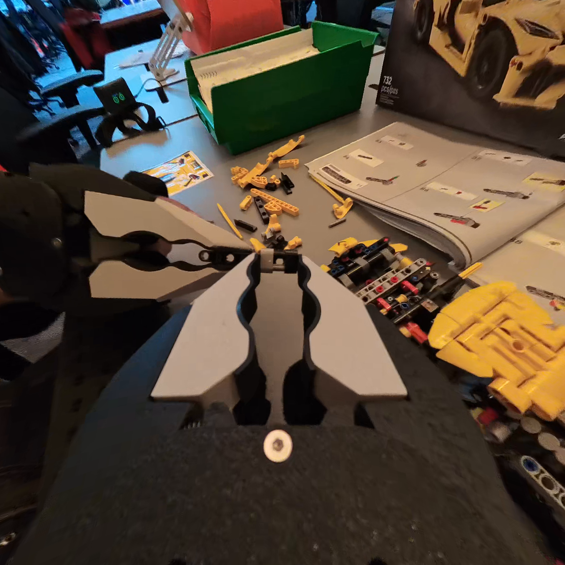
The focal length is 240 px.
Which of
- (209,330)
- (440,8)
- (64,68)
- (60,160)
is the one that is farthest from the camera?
(64,68)

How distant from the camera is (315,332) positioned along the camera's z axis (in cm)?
8.2

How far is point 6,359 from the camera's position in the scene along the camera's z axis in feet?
1.288

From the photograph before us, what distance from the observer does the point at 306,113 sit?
415 mm

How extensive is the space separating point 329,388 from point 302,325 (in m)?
0.150

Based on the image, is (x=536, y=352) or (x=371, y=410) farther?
(x=536, y=352)

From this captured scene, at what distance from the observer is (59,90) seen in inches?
36.17

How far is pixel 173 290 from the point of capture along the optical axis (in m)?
0.150

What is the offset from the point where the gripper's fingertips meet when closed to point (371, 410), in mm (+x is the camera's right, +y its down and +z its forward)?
(23, 47, -92)

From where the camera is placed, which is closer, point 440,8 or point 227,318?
point 227,318

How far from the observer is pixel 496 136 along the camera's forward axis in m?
0.334

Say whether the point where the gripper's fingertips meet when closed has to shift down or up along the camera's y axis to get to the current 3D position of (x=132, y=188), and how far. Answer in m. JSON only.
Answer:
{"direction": "up", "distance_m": 0.040}

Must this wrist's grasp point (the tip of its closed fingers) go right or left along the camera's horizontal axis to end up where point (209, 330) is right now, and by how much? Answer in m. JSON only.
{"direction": "left", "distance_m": 0.025}

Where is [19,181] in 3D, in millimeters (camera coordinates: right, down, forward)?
(-150, -57, 135)

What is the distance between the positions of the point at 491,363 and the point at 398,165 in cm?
29.6

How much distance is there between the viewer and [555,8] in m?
0.245

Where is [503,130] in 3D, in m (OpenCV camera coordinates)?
(0.304, -0.208, 0.325)

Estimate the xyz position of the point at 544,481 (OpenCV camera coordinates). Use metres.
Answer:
(0.127, 0.097, 0.115)

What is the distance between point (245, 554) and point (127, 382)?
0.050m

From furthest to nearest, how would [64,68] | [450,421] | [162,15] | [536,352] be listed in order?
[64,68] → [162,15] → [536,352] → [450,421]

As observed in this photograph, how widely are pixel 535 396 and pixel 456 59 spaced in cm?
43.7

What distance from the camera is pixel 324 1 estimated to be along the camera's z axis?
0.765 m

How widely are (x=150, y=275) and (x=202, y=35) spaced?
0.943 meters

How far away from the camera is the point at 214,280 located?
6.04 inches

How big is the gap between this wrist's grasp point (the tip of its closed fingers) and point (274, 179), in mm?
232

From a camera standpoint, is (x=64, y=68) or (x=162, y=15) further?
(x=64, y=68)
